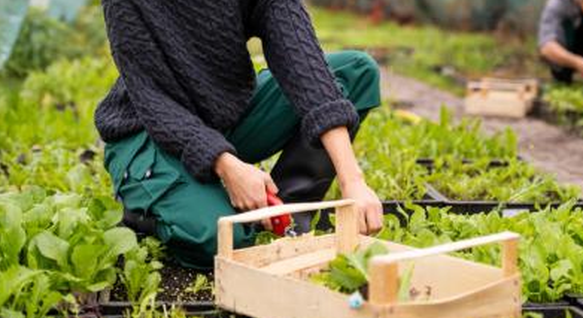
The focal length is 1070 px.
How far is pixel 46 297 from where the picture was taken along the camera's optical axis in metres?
2.64

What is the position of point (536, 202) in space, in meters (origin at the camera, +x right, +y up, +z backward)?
(0.92, -0.16, -4.05)

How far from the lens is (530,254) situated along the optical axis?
303 cm

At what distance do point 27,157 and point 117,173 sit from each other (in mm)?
1557

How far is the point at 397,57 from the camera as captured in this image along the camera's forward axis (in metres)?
12.3

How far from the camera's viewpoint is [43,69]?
8.56 metres

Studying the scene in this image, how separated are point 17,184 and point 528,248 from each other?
7.19 feet

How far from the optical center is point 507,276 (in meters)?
2.66

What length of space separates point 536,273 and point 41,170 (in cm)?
227

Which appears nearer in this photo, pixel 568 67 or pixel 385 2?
pixel 568 67

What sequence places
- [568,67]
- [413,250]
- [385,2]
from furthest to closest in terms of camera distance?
[385,2], [568,67], [413,250]

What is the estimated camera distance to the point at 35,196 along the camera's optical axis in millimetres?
3330

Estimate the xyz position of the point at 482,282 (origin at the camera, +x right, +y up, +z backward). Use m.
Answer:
(0.48, -0.31, -2.73)

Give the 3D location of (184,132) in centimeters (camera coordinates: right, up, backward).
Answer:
(-32, 8, -318)

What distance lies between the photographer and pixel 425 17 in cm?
1762

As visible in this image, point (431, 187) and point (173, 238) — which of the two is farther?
point (431, 187)

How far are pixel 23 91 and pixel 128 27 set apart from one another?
11.6 feet

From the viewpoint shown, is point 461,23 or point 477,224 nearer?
point 477,224

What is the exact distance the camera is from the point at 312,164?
3575 mm

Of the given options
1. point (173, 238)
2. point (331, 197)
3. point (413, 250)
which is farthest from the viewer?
point (331, 197)

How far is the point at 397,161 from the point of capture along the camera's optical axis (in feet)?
15.6

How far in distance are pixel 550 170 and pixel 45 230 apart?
330cm

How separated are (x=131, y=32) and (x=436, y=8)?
13856 millimetres
